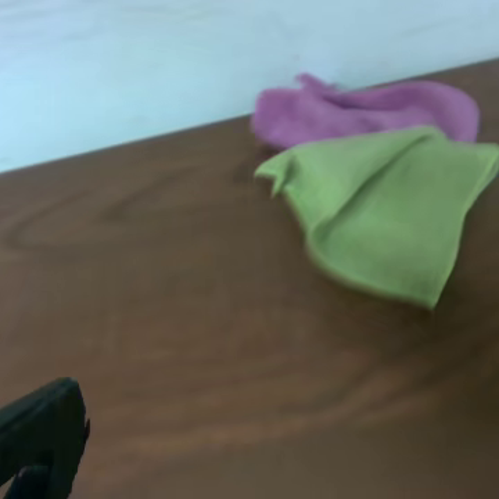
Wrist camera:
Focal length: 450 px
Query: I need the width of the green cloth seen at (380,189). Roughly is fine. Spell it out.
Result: twelve centimetres
